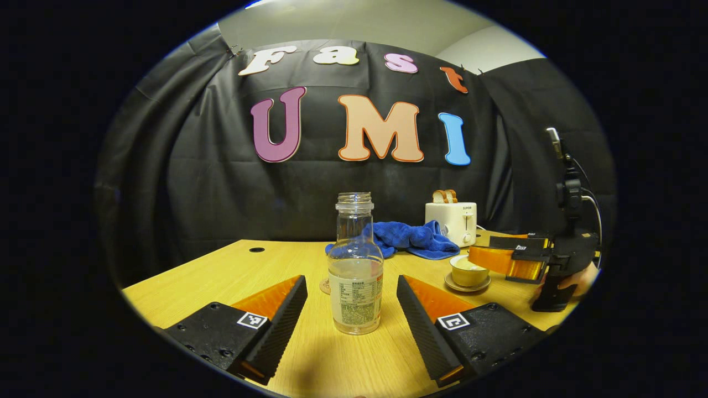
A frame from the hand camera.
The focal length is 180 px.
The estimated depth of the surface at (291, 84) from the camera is 0.550 meters.
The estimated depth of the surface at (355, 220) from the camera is 0.159 meters.
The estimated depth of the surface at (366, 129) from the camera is 0.600 meters.
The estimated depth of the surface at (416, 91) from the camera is 0.617 meters.
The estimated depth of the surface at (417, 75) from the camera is 0.611 meters.
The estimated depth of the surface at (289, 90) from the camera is 0.476 meters.
